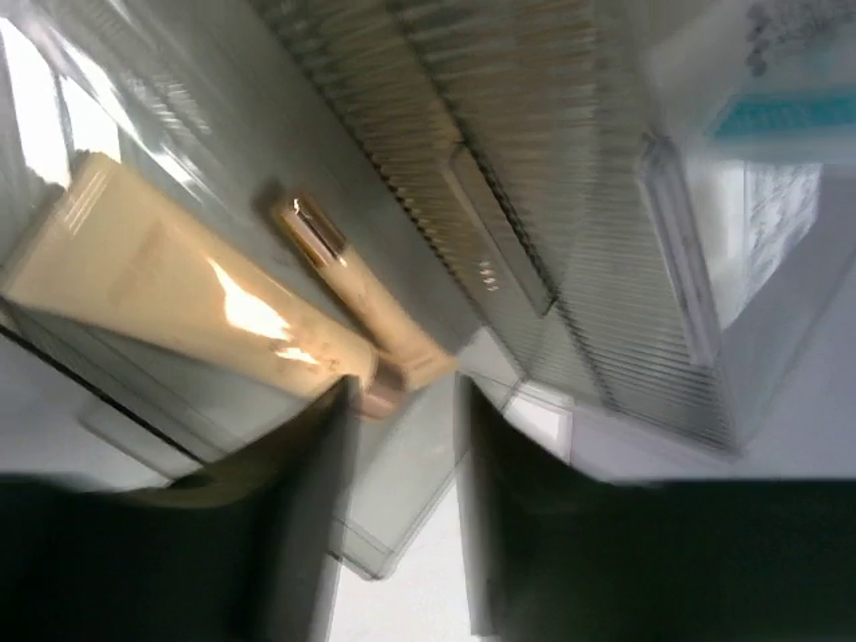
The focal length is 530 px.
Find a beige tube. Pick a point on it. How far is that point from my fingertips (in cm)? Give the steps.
Where the fingertips would meet: pixel (406, 387), depth ≈ 14.9 cm
Beige tube: pixel (298, 217), depth ≈ 20.4 cm
Ahead = object depth − fingertip depth = 20.4 − 14.9 = 5.5 cm
Right of the fingertips ≈ -4.4 cm
Down from the fingertips ≈ -6.0 cm
Total distance = √(ahead² + right² + down²) = √(5.5² + (-4.4)² + (-6.0)²) = 9.3 cm
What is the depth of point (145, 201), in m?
0.17
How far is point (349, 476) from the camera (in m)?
0.28
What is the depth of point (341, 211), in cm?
23.5
